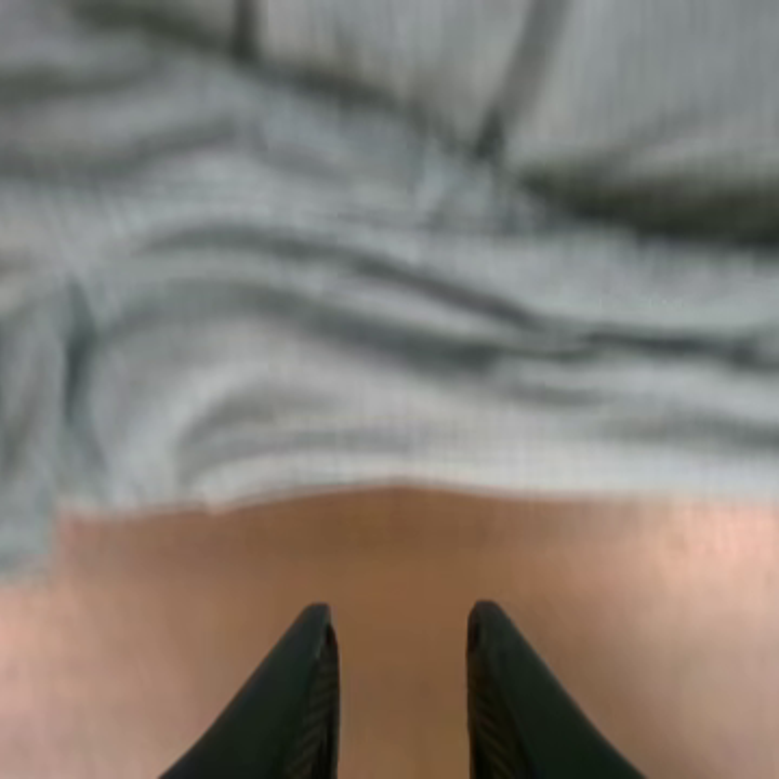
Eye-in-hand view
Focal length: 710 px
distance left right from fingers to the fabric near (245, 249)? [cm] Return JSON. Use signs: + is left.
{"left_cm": 4.4}
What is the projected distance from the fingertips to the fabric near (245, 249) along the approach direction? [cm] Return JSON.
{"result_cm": 11.8}
